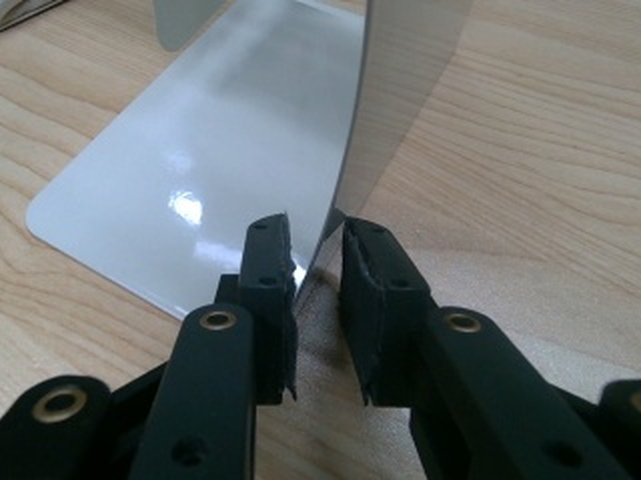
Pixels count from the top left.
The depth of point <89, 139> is 5.4 inches.
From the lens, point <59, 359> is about 4.0 inches away.
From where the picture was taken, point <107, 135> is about 5.4 inches away.
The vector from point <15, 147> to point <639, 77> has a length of 8.5 inches.
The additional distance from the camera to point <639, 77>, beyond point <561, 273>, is 1.7 inches.
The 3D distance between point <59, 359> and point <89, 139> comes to 2.9 inches.
